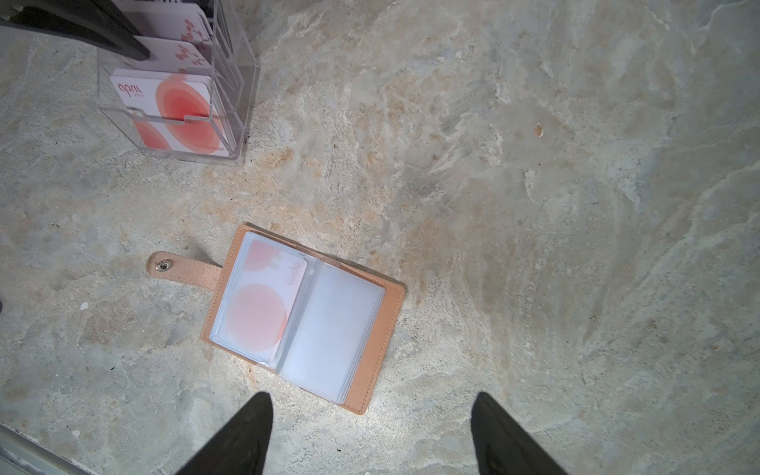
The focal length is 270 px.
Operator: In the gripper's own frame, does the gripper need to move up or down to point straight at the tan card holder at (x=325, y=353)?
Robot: Down.
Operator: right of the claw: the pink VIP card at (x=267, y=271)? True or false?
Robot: false
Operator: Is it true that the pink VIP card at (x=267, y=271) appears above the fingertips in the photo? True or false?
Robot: True.
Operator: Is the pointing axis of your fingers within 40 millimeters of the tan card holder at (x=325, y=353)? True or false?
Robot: false
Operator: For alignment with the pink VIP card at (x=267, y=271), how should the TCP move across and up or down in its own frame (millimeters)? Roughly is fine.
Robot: Left: 92 millimeters; down: 34 millimeters.
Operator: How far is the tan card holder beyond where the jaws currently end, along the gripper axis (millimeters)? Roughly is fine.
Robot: Approx. 107 millimeters.
